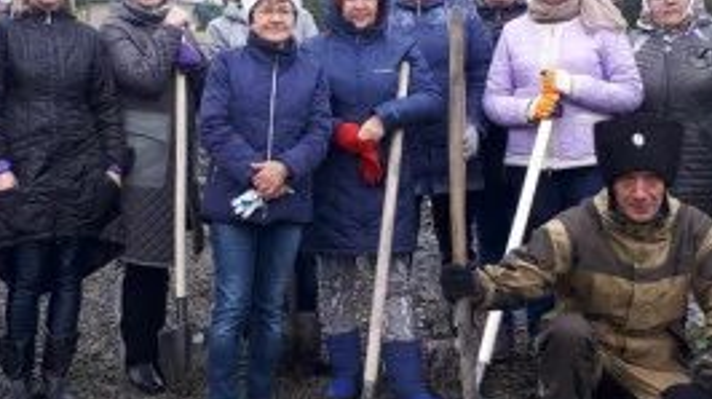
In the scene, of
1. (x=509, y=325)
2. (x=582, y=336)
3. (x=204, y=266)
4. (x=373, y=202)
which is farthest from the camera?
(x=204, y=266)

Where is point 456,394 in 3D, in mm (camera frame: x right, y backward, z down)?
(461, -5267, 894)

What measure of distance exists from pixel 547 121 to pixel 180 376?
2.04 metres

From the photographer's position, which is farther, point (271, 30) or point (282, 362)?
point (282, 362)

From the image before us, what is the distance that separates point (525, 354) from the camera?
593cm

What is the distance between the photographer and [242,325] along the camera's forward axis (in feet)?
15.4

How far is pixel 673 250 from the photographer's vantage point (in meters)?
4.18

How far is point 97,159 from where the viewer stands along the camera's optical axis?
488 centimetres

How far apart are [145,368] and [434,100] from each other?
74.5 inches

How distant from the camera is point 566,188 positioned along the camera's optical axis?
5.07m

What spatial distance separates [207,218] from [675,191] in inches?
81.7

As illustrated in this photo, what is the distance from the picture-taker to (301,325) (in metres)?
5.64

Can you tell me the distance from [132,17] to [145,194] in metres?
0.79

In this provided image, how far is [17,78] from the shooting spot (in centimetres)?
471

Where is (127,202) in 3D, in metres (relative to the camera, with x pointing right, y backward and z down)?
(-1.01, -5.04, 0.01)

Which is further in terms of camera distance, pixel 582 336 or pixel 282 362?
pixel 282 362

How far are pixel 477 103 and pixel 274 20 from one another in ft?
3.60

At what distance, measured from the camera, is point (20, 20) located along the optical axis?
472 centimetres

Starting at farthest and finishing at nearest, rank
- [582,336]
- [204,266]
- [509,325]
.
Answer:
1. [204,266]
2. [509,325]
3. [582,336]

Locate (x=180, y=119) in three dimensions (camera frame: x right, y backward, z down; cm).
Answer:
(-79, -508, -36)

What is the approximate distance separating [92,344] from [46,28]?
2.07m

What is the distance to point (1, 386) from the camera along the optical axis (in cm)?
545

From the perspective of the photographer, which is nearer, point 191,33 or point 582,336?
point 582,336
